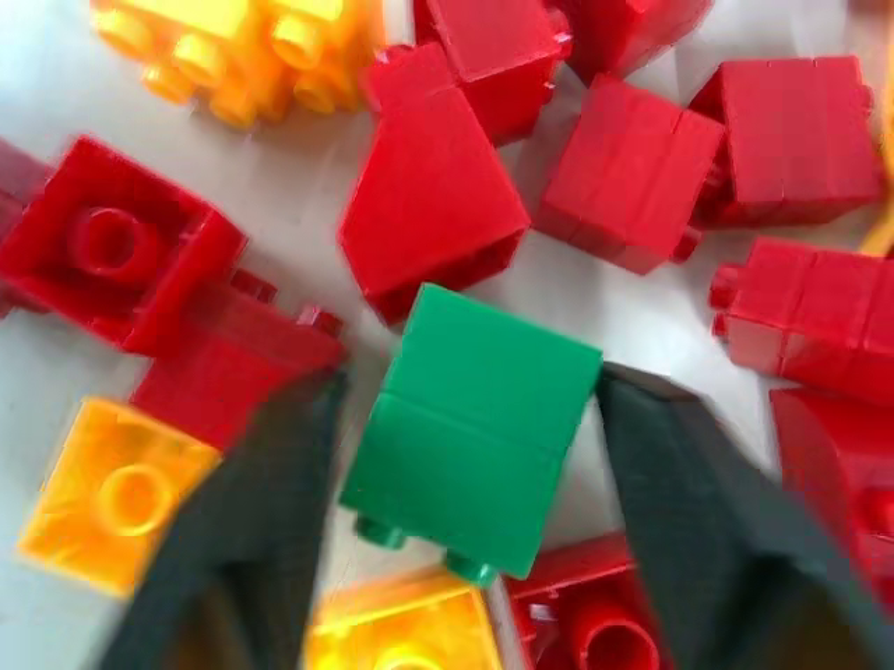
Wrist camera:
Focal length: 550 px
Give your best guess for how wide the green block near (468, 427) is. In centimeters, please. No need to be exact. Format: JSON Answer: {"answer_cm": 3}
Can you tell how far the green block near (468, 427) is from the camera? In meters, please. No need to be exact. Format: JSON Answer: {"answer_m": 0.09}
